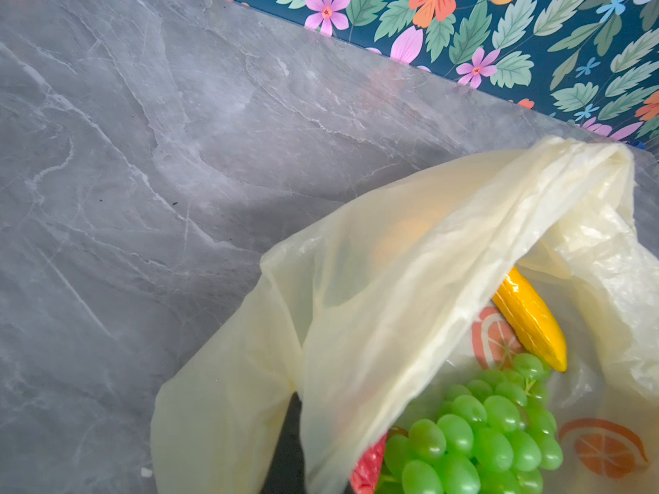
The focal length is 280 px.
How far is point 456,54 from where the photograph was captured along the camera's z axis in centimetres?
41.9

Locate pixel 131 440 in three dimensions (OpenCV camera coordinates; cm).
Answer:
(-10.2, 9.3, 13.3)

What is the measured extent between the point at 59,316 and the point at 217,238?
0.309 feet

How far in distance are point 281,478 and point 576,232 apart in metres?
0.207

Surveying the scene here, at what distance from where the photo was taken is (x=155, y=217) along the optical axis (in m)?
0.180

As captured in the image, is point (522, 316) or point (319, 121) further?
point (319, 121)

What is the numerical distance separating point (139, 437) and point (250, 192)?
0.159 meters

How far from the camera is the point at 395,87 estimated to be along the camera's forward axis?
1.159 feet

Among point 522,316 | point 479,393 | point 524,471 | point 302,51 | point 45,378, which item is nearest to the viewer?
point 45,378

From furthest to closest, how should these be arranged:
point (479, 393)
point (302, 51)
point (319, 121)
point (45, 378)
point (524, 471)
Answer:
point (302, 51) → point (319, 121) → point (479, 393) → point (524, 471) → point (45, 378)

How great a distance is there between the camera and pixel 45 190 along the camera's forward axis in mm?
161

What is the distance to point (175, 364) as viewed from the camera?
153mm

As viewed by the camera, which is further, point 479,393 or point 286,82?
point 286,82

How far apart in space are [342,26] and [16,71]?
34.1 centimetres

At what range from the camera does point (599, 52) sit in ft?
1.452

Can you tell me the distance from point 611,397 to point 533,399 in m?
0.057

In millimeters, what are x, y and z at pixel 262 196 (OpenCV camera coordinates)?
(-55, -37, 217)

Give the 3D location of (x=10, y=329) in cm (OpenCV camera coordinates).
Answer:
(-16.6, 4.0, 13.0)

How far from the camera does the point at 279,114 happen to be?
0.855 feet

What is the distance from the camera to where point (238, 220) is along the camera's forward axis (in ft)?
0.662

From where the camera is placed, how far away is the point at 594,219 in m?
0.173

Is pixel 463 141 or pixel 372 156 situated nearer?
pixel 372 156

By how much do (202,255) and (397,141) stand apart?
0.770 feet
